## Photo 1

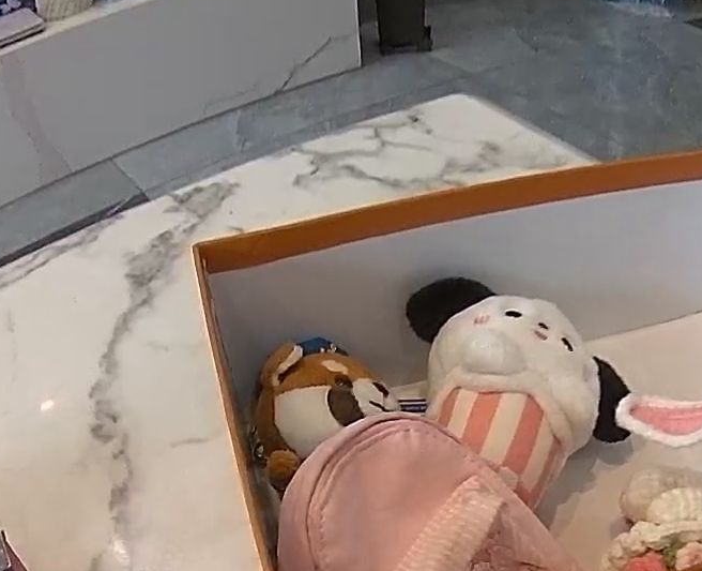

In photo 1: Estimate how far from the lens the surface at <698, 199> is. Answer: 39.3 centimeters, roughly.
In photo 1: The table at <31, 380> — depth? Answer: 46.1 centimeters.
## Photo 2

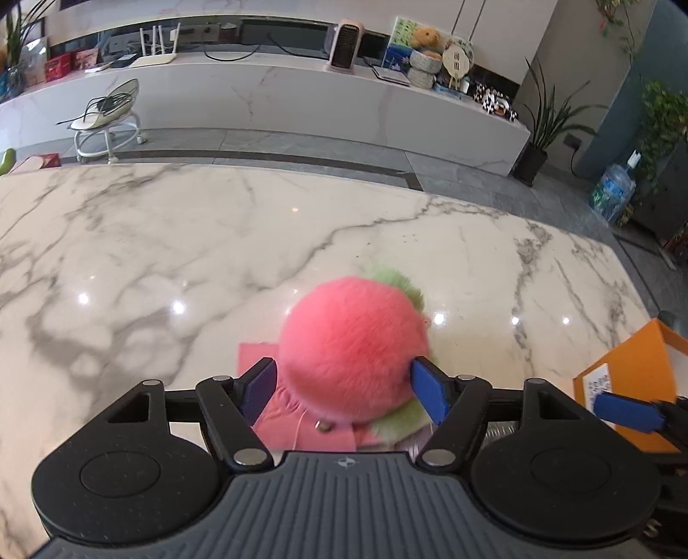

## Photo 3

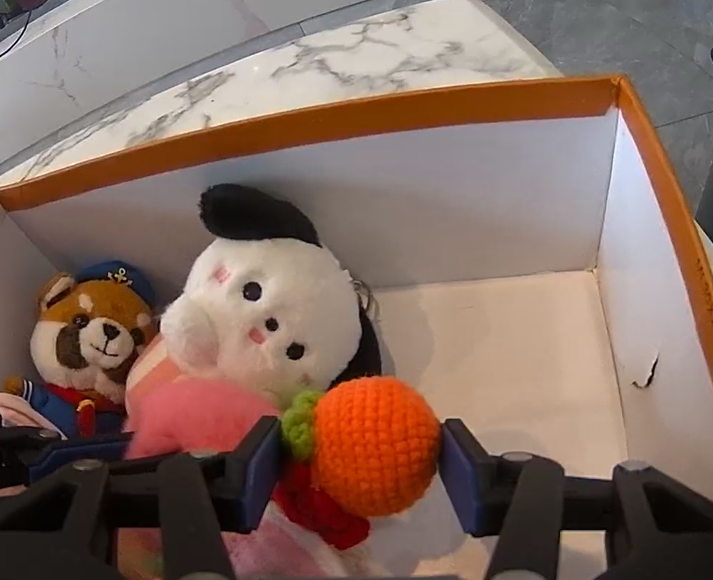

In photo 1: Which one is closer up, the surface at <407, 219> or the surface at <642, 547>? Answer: It looks like the surface at <642, 547> is nearer.
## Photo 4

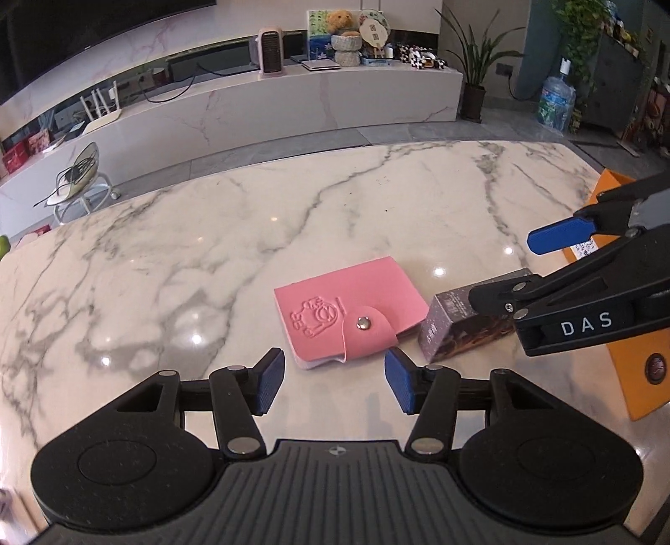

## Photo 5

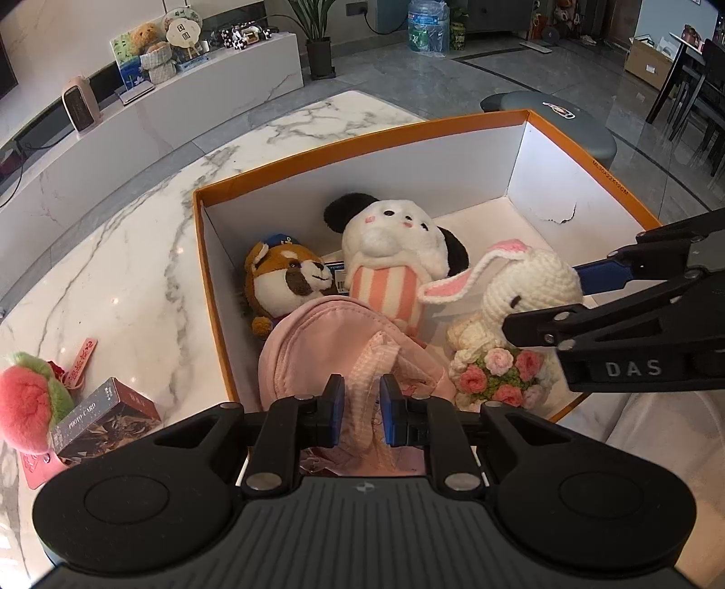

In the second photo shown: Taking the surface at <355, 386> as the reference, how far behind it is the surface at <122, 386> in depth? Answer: Close to 3.5 centimeters.
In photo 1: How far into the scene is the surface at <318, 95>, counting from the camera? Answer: 174.5 centimeters, roughly.
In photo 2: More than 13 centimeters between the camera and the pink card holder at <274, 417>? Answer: yep
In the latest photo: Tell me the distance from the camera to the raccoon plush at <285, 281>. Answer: 21.8 centimeters or so.
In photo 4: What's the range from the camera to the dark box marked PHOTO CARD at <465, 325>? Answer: Looks like 18.5 centimeters.
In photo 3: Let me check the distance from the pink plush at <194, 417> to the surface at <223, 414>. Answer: It comes to 1.0 centimeters.
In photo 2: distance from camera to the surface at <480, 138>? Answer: Looks like 133.2 centimeters.
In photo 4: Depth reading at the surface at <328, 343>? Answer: That's 20.7 centimeters.
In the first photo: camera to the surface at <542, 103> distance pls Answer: It's roughly 165.0 centimeters from the lens.
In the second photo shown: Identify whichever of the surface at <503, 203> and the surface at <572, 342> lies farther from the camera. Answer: The surface at <503, 203> lies farther out.
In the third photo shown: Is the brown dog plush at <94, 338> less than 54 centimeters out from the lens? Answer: yep
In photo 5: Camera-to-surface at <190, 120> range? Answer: Roughly 115.4 centimeters from the viewpoint.
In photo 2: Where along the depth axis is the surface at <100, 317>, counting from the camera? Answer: About 20.1 centimeters from the camera.
